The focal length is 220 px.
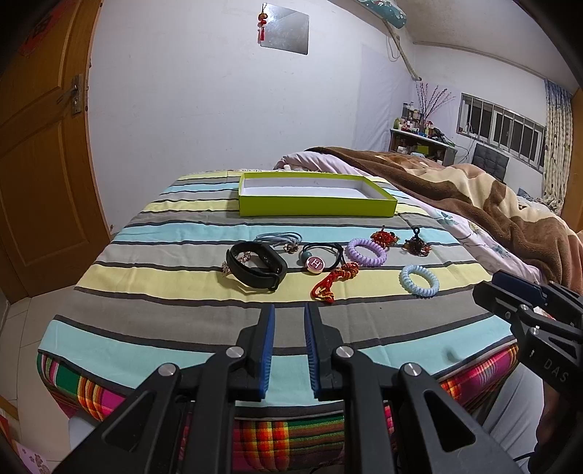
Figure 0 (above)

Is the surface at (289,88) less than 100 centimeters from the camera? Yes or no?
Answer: no
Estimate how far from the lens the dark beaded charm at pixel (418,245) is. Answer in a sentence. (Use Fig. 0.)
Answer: It's 28.7 centimeters away.
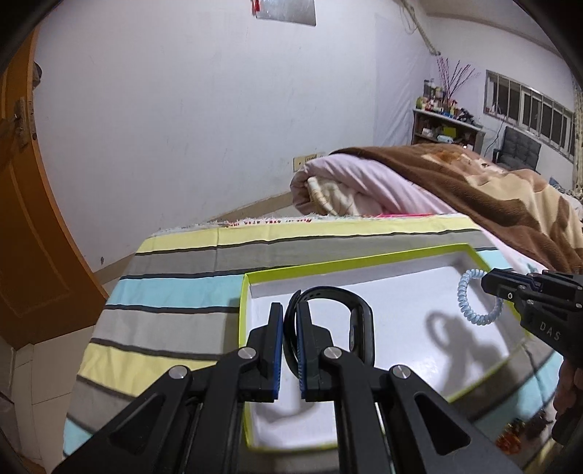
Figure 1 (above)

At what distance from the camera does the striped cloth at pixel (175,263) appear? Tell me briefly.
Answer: Somewhere near 26.5 centimeters.
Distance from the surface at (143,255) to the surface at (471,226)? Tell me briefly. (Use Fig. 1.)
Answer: roughly 54.6 centimeters
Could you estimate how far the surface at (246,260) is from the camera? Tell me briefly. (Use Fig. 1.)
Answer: Close to 26.5 centimeters.
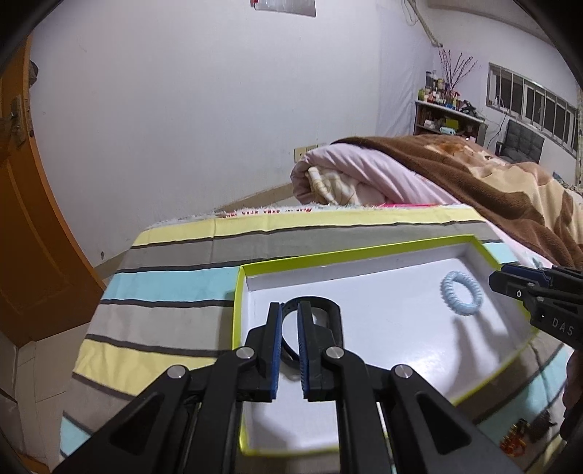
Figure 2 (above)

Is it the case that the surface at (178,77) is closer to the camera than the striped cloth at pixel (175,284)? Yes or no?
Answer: no
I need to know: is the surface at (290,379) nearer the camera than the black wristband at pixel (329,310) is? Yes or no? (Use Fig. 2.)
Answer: yes
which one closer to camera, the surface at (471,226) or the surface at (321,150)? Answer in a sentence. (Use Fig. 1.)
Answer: The surface at (471,226) is closer to the camera.
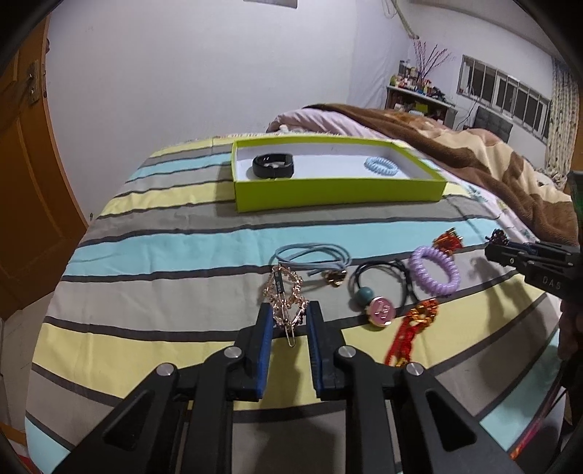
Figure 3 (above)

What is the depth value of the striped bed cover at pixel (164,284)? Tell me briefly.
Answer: About 15.3 centimeters from the camera.
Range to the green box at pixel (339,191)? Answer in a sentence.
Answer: It's roughly 22.2 centimeters from the lens.
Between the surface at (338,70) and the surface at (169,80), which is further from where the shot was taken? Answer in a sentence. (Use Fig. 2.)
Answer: The surface at (338,70) is further.
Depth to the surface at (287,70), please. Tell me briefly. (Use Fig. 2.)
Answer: Maybe 92.1 centimeters.
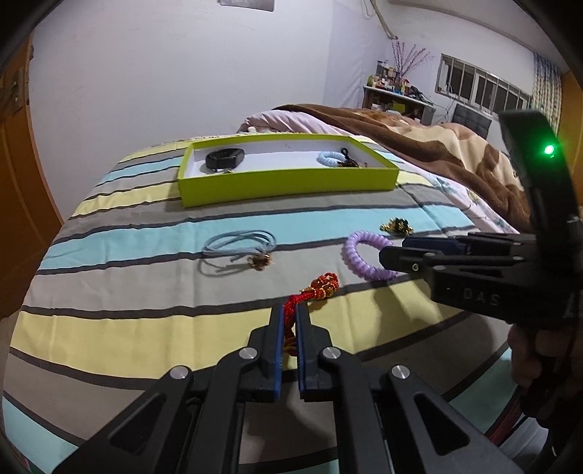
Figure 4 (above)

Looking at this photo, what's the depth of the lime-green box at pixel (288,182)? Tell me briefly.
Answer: Looks like 23.4 centimeters.
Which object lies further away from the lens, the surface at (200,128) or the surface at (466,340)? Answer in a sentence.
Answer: I think the surface at (200,128).
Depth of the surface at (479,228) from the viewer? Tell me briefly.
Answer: Close to 38.2 centimeters.
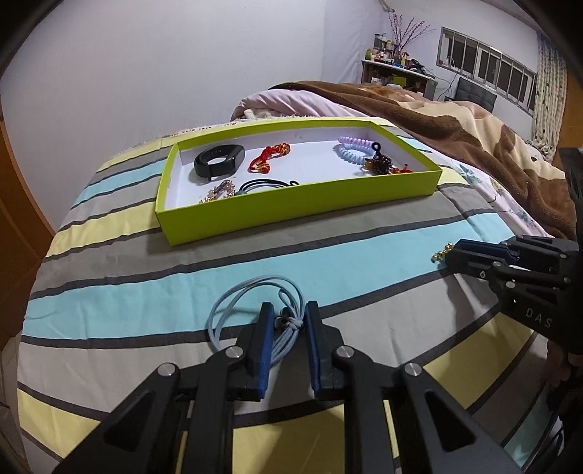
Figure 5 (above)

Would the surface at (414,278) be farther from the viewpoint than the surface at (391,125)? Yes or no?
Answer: no
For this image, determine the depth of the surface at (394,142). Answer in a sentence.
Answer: That's 25.1 centimeters.
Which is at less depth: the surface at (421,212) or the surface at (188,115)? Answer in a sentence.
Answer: The surface at (421,212) is nearer the lens.
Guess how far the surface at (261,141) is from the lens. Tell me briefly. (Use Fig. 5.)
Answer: Close to 26.2 centimeters.
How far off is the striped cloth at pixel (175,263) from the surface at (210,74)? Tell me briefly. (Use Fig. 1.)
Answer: Roughly 99.7 centimeters.
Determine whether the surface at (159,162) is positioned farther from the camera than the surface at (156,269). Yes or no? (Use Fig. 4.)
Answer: yes
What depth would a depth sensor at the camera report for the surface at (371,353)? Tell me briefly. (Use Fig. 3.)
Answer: Somewhere near 12.3 centimeters.
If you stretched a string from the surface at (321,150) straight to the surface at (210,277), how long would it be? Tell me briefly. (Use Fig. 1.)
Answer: Approximately 134.3 centimeters.
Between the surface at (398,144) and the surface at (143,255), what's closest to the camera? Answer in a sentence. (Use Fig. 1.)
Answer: That's the surface at (143,255).
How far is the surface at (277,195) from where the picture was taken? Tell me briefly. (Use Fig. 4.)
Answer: Maybe 24.4 centimeters.
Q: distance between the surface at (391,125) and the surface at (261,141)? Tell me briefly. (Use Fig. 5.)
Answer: Roughly 28.5 centimeters in a straight line.
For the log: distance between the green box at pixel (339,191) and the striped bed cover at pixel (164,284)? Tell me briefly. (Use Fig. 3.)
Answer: Close to 18.5 centimeters.
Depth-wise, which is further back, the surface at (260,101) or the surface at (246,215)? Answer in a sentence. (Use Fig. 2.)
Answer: It would be the surface at (260,101).
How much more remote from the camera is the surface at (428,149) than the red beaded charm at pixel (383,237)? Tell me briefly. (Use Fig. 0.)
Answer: By about 169.0 centimeters.
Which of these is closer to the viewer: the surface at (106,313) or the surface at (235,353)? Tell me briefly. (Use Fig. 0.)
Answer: Going with the surface at (235,353).
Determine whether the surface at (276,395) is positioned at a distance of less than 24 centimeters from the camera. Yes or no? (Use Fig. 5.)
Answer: yes
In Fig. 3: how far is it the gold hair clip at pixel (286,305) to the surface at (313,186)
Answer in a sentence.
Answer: My estimate is 12.5 centimeters.
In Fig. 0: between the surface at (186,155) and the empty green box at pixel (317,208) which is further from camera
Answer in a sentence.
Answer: The surface at (186,155) is farther.
